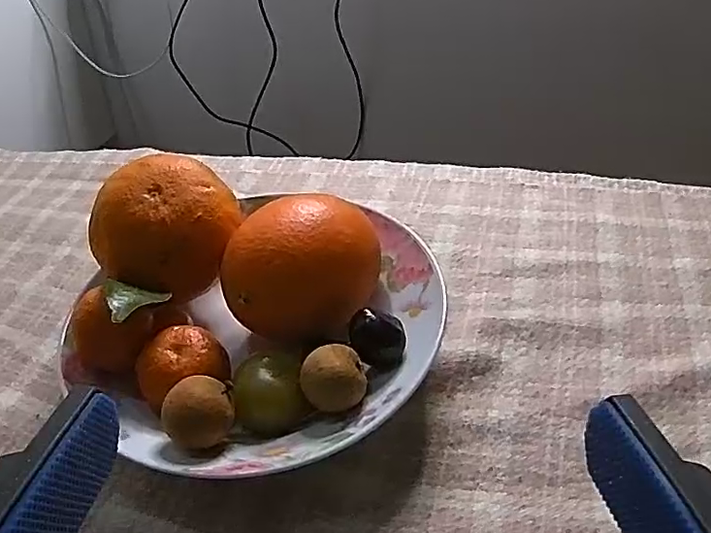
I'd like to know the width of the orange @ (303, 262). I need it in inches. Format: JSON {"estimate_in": 2.6}
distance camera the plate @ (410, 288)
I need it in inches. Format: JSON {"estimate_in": 10.5}
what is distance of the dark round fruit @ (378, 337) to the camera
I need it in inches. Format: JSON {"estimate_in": 9.1}
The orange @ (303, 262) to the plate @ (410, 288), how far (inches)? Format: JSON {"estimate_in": 2.2}
